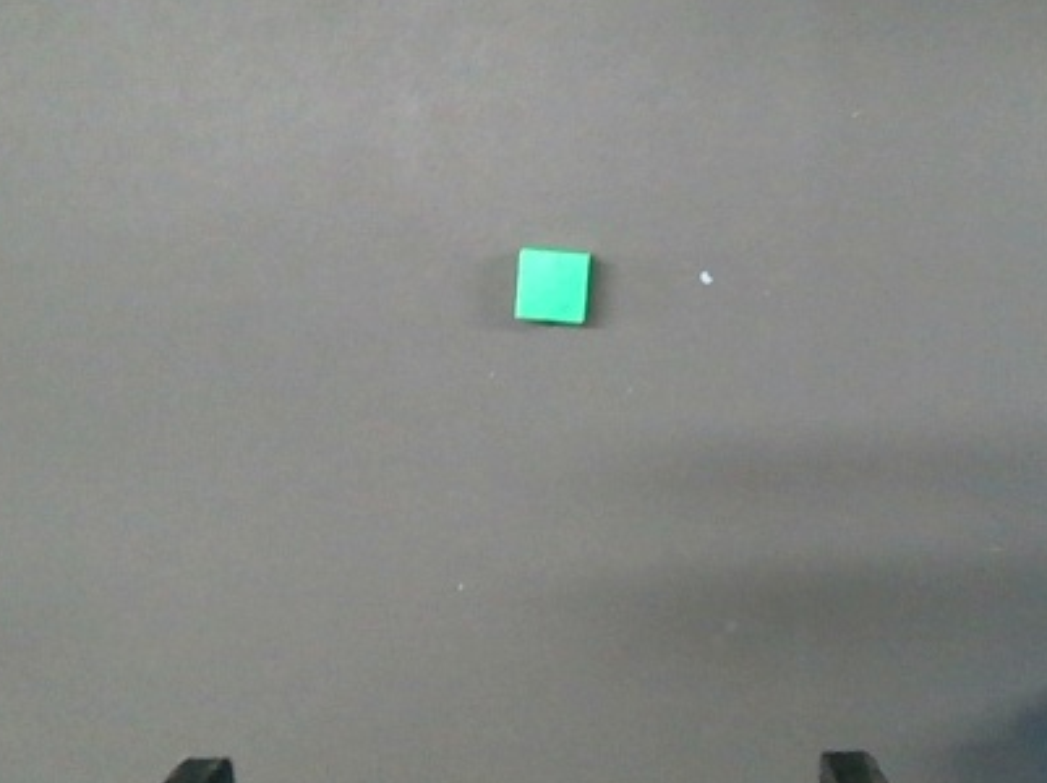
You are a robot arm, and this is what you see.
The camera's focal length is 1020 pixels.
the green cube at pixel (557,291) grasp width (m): 0.039
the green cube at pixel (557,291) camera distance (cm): 52.1
